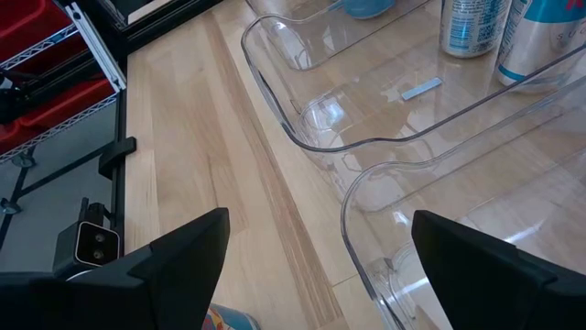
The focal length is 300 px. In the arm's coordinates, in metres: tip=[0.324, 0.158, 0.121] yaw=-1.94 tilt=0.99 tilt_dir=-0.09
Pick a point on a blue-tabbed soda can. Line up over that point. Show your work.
Blue-tabbed soda can: pixel (544, 35)
Spot straight below the gripper: (381, 284)
Error right in the image: about 0.142 m
Error up in the image: about 0.143 m
Image right, in the arm's axes = (cos(yaw), sin(yaw)) = (cos(-1.94), sin(-1.94)) = (-0.361, -0.933)
Image up, in the arm's axes = (-sin(yaw), cos(yaw)) = (0.933, -0.361)
Move = error right * image right + error up * image up = 0.142 * (-0.361, -0.933) + 0.143 * (0.933, -0.361) = (0.082, -0.184) m
Goal = tip + move = (0.324, 0.158) + (0.082, -0.184) = (0.406, -0.026) m
Distance to move = sqrt(0.082^2 + (-0.184)^2) = 0.201 m
Lined up to begin with (within 0.02 m)? 0.201 >= 0.02, so no
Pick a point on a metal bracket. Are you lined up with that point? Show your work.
Metal bracket: pixel (123, 148)
Spot straight below the gripper: (381, 284)
Error right in the image: about -0.302 m
Error up in the image: about 0.189 m
Image right, in the arm's axes = (cos(yaw), sin(yaw)) = (cos(-1.94), sin(-1.94)) = (-0.361, -0.933)
Image up, in the arm's axes = (-sin(yaw), cos(yaw)) = (0.933, -0.361)
Move = error right * image right + error up * image up = -0.302 * (-0.361, -0.933) + 0.189 * (0.933, -0.361) = (0.285, 0.214) m
Goal = tip + move = (0.324, 0.158) + (0.285, 0.214) = (0.609, 0.372) m
Distance to move = sqrt(0.285^2 + 0.214^2) = 0.356 m
Lined up (within 0.02 m)? 0.356 >= 0.02, so no
